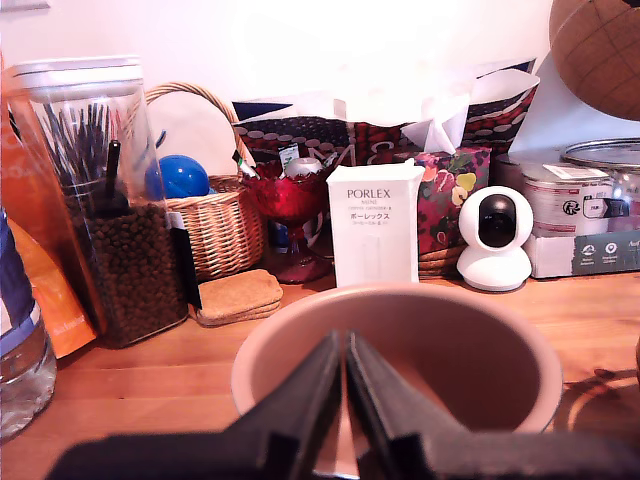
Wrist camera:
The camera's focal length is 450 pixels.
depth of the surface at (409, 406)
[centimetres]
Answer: The range from the camera to the surface at (409, 406) is 8.7 cm.
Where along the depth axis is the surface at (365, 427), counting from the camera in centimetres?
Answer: The surface at (365, 427) sits 9.5 cm from the camera.
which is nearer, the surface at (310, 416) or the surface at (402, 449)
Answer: The nearer to the camera, of the surface at (310, 416) and the surface at (402, 449), is the surface at (402, 449).
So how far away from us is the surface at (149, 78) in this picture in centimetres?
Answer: The camera is separated from the surface at (149, 78) by 63.4 cm.
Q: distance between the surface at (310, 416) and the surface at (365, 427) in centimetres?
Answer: The surface at (310, 416) and the surface at (365, 427) are 1.7 cm apart.
